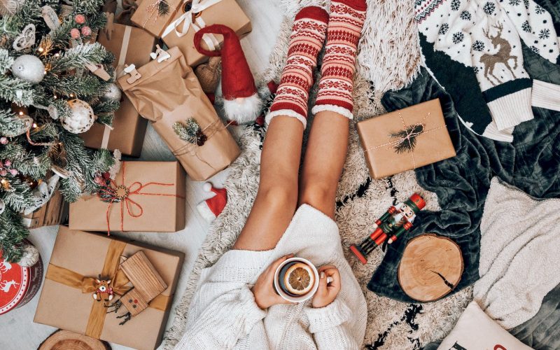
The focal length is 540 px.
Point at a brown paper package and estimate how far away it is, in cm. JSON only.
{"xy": [178, 105], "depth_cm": 136.6}
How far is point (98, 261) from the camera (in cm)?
140.2
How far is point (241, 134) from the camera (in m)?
1.50
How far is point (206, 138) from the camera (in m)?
1.38
